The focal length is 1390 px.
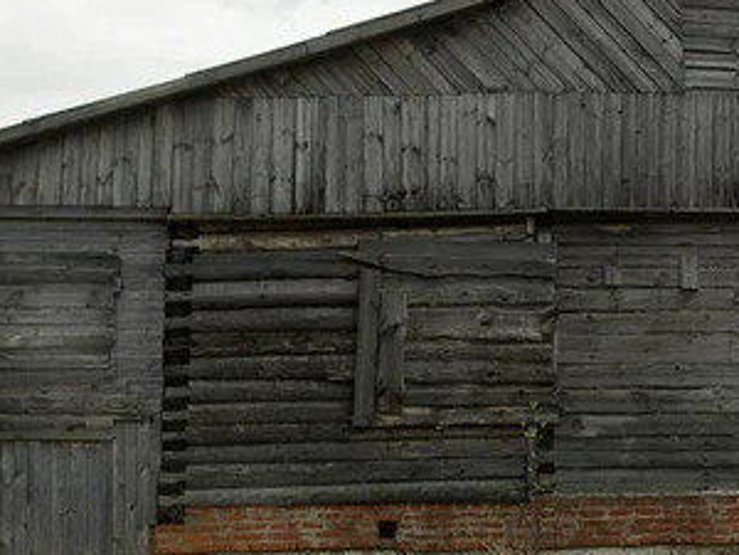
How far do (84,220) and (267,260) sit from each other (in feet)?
5.82

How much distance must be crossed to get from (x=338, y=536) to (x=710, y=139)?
540cm

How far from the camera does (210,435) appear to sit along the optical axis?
44.4 feet

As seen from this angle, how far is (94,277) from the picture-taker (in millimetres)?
13621

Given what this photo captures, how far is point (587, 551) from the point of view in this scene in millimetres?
13400

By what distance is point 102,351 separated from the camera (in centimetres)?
1359

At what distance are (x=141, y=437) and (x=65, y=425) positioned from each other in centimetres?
72

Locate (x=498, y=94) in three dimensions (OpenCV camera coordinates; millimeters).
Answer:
(1286, -1817, 13771)

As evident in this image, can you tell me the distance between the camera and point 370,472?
13.4 m

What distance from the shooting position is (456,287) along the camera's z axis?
44.7 ft

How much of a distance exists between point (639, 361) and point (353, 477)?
10.0ft

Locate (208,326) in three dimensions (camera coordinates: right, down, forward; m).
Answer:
(-1.54, 0.47, 13.59)

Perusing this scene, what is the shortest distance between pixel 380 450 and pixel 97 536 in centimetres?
276

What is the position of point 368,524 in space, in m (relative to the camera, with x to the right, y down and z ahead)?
(-0.01, 2.35, 13.38)

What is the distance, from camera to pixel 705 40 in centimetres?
1419

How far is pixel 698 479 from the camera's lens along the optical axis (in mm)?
13607

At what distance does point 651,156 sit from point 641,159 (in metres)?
0.11

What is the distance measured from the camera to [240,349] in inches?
535
